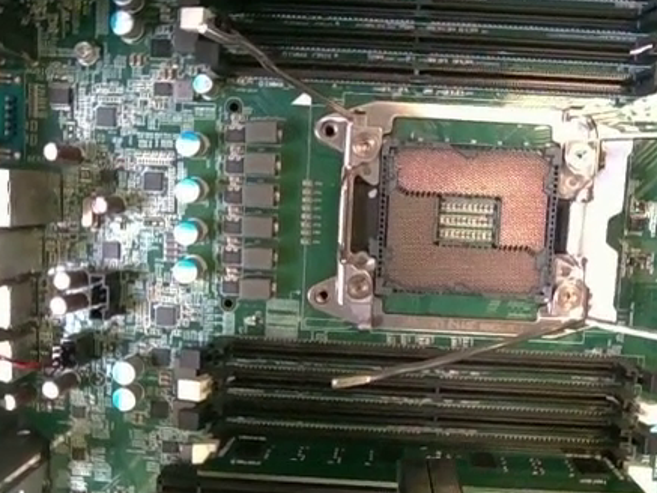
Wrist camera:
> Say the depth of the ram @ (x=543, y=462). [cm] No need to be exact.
roughly 19 cm
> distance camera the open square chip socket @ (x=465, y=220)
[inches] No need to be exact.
roughly 8 in
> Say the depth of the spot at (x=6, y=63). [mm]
roughly 207 mm
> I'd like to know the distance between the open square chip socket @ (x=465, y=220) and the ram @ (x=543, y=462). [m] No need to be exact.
roughly 0.09 m
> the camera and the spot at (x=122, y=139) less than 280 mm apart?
yep
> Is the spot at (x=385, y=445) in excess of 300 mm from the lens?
nope
